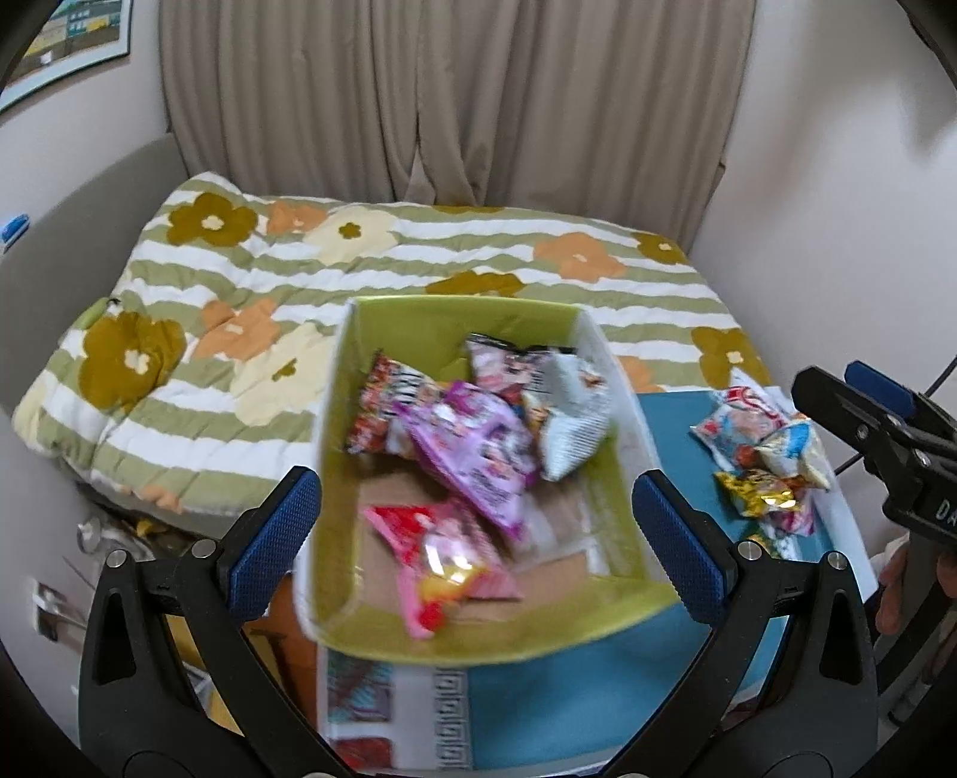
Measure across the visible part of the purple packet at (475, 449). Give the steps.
Physical size ≈ 8.3 cm
Endpoints: (447, 485), (509, 407)
Apparent size = √((509 - 447)² + (485 - 407)²) = 100 px
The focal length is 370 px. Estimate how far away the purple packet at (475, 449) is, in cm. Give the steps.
Distance = focal length × physical size / apparent size = 370 × 8.3 / 100 = 30.7 cm
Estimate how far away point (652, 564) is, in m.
0.242
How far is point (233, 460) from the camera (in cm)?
52.0
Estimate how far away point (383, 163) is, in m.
1.148
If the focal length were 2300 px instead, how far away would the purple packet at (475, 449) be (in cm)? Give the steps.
Distance = focal length × physical size / apparent size = 2300 × 8.3 / 100 = 190.9 cm
